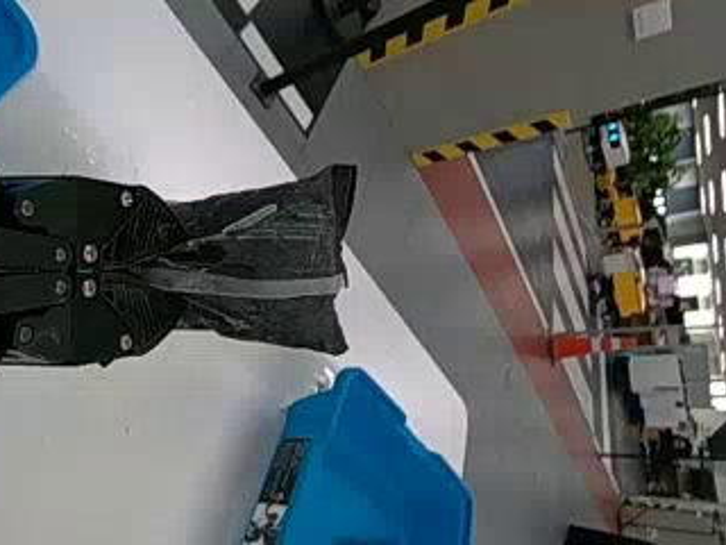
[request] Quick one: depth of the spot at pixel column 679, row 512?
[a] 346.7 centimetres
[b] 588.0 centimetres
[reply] b
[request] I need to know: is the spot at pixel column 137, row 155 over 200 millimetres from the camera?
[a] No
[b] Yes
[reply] b
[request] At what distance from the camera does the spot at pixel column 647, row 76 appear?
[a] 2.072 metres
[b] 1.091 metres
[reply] a
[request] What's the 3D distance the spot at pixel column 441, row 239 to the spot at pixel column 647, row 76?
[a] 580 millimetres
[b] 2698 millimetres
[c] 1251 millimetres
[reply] c
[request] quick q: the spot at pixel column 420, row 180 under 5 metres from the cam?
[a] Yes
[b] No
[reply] a
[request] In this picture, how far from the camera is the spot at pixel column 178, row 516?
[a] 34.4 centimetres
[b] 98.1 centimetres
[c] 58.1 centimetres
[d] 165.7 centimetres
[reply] a
